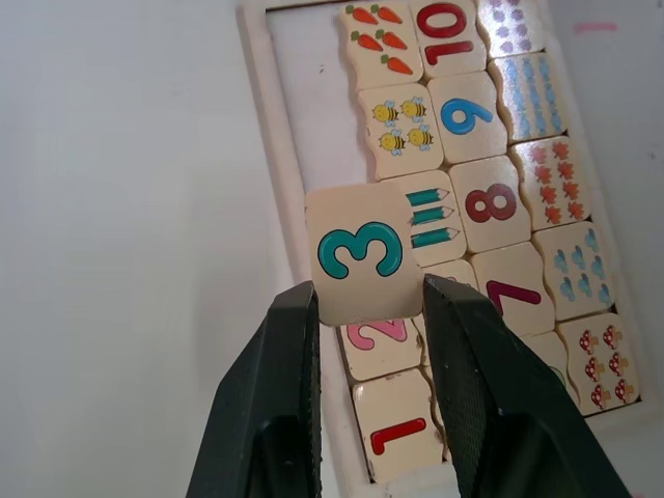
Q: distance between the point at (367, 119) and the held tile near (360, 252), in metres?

Approximately 0.079 metres.

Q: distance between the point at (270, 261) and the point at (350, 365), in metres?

Approximately 0.048 metres.

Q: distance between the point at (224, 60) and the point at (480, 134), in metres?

Approximately 0.104 metres.

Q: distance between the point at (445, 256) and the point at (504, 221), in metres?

Approximately 0.028 metres.

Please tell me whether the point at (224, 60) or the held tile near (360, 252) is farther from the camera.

The point at (224, 60).

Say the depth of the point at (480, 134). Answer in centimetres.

Approximately 16.2 centimetres.

